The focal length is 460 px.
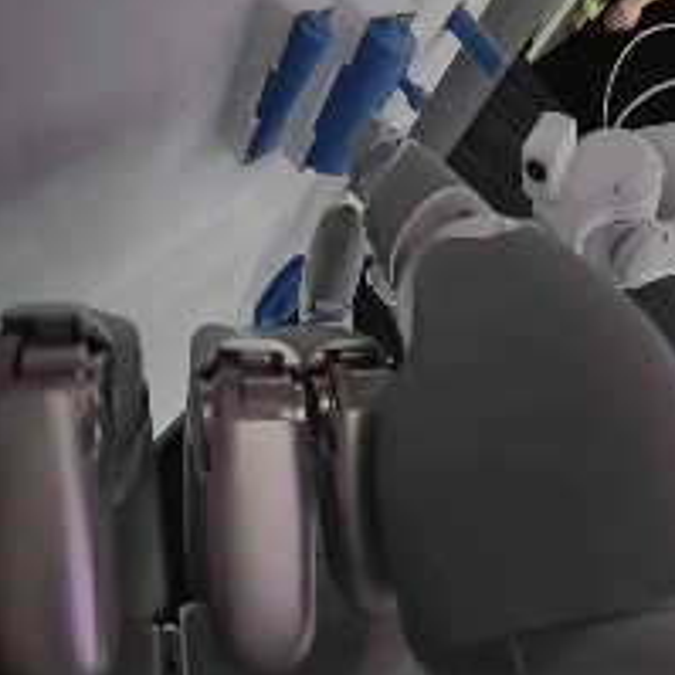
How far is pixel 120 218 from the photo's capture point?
0.471ft

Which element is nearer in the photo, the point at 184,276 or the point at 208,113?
the point at 208,113

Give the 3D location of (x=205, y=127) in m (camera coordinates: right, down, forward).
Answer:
(-0.047, -0.057, 0.149)

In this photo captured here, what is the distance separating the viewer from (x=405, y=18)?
0.533 ft

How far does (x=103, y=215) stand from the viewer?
13.5 centimetres

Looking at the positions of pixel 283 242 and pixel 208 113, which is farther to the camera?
pixel 283 242

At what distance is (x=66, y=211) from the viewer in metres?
0.118

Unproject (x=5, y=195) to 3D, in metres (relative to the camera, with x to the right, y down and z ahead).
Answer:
(-0.082, -0.025, 0.094)

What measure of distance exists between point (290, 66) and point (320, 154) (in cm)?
5.4

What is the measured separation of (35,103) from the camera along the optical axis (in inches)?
3.37

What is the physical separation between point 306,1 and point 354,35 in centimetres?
2.7

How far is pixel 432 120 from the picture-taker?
0.471 m

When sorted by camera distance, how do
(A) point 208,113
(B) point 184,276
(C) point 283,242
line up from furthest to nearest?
(C) point 283,242
(B) point 184,276
(A) point 208,113

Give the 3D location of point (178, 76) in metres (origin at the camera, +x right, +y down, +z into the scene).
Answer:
(-0.048, -0.059, 0.121)

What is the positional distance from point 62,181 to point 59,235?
0.059 feet

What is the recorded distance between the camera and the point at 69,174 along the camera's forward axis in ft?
0.361

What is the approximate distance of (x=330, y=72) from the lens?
158 mm

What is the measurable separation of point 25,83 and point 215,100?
2.83 inches

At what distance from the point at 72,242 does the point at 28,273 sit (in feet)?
0.053

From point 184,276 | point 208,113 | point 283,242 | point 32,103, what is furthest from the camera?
point 283,242

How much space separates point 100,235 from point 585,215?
0.392m

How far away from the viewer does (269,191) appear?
23.6 cm
